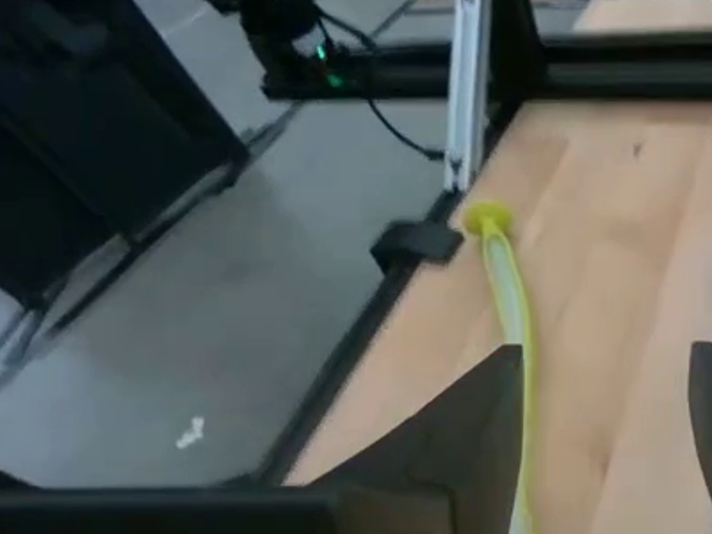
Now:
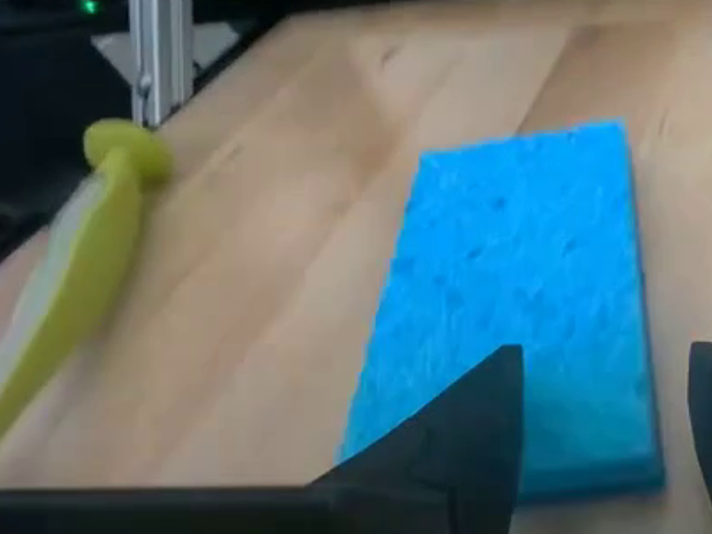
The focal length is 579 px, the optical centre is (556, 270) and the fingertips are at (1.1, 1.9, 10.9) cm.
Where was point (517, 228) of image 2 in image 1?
out of view
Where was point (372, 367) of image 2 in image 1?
out of view
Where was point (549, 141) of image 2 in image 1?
out of view
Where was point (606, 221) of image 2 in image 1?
out of view
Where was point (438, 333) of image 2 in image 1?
out of view
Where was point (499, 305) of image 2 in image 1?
out of view
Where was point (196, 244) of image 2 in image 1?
[562, 283]
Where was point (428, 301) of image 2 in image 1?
out of view
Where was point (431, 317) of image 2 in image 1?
out of view
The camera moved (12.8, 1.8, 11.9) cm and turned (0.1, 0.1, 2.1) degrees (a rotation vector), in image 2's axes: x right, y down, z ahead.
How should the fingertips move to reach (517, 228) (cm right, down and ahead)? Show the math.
Match in image 1: out of view, so can't triangulate
Depth ≈ 14.3 cm
Right of the camera = (x − centre x) × depth / focal length = (517 − 556) × 14.3 / 579 = -1.0 cm
Down from the camera = (y − centre y) × depth / focal length = (228 − 270) × 14.3 / 579 = -1.0 cm
From the fingertips = (right, down, depth) − fingertips = (-1.0, -1.0, 14.3) − (1.1, 1.9, 10.9) = (-2.1, -2.9, 3.4) cm
Between the fingers? no
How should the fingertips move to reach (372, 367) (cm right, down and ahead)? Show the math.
Match in image 1: out of view, so can't triangulate
Depth ≈ 12.4 cm
Right of the camera = (x − centre x) × depth / focal length = (372 − 556) × 12.4 / 579 = -3.9 cm
Down from the camera = (y − centre y) × depth / focal length = (367 − 270) × 12.4 / 579 = 2.1 cm
From the fingertips = (right, down, depth) − fingertips = (-3.9, 2.1, 12.4) − (1.1, 1.9, 10.9) = (-5.0, 0.2, 1.5) cm
Between the fingers? maybe
